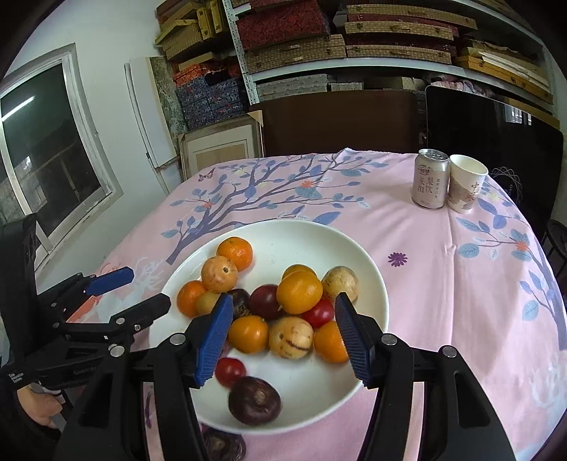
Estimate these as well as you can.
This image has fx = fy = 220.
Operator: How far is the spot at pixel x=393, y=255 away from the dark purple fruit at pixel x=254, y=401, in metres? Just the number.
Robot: 0.230
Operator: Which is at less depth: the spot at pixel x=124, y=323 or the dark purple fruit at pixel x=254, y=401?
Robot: spot at pixel x=124, y=323
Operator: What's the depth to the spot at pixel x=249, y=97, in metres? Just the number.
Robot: 1.045
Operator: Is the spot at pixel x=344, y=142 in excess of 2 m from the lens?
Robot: nope
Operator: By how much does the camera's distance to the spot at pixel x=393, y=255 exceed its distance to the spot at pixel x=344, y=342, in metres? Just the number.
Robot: 0.162
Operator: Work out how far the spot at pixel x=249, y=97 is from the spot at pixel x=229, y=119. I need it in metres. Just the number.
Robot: 0.184
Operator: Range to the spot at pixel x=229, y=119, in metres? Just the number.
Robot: 1.138
